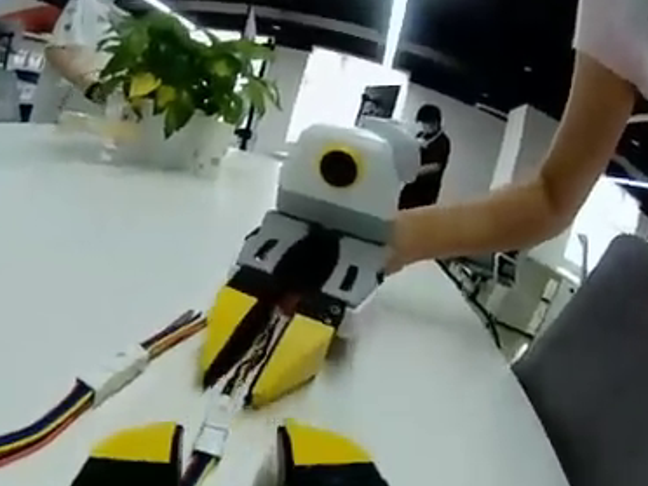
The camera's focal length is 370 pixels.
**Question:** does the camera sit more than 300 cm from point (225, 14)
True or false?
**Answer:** true

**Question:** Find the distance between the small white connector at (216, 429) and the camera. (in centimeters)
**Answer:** About 12.4 cm.

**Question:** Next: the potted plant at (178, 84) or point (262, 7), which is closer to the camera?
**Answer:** That's the potted plant at (178, 84).

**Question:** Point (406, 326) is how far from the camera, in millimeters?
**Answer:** The depth is 301 mm.

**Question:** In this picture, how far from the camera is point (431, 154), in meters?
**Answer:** It's roughly 3.406 m from the lens.

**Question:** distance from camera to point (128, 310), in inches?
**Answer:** About 7.0 in.

